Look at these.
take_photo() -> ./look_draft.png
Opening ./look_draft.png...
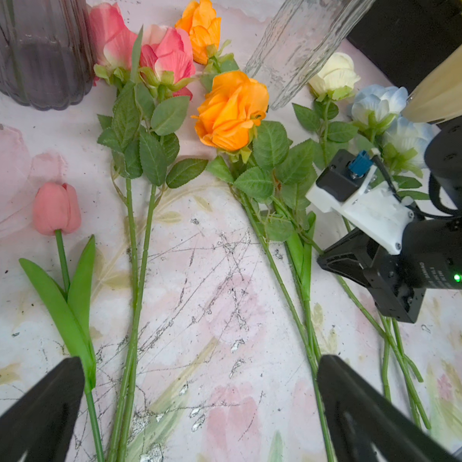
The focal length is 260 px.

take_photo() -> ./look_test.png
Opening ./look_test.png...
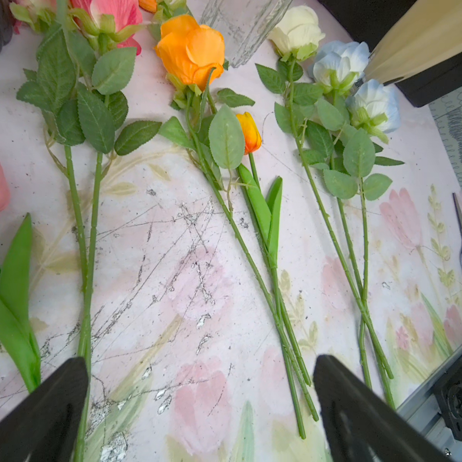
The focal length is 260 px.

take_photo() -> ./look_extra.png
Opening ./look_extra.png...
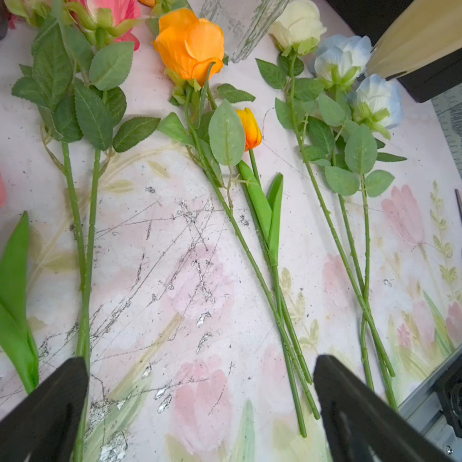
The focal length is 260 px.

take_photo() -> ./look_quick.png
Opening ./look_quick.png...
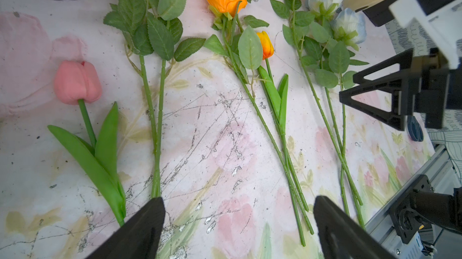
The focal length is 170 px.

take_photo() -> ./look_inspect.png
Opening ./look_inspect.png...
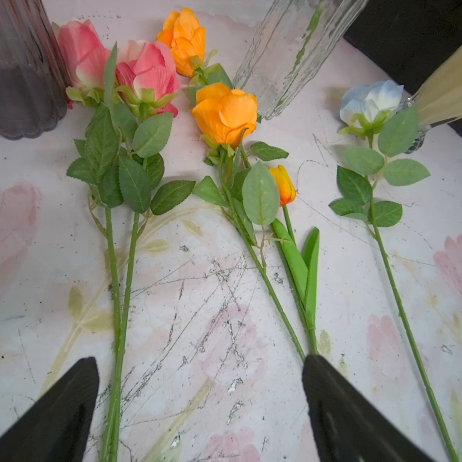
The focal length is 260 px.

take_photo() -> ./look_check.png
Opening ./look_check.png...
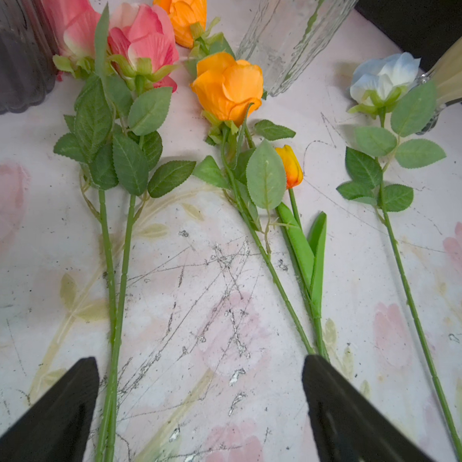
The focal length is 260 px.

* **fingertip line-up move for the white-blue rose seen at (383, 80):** 23.2 cm right; 9.3 cm up
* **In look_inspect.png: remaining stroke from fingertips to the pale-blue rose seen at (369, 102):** 32.0 cm
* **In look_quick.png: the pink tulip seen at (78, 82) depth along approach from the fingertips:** 10.1 cm
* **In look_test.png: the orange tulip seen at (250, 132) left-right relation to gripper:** right
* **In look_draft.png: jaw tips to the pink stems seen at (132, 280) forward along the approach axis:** 13.7 cm
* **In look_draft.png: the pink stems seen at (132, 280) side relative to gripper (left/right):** left
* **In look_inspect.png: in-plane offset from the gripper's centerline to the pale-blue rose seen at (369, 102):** 22.9 cm right; 6.8 cm up
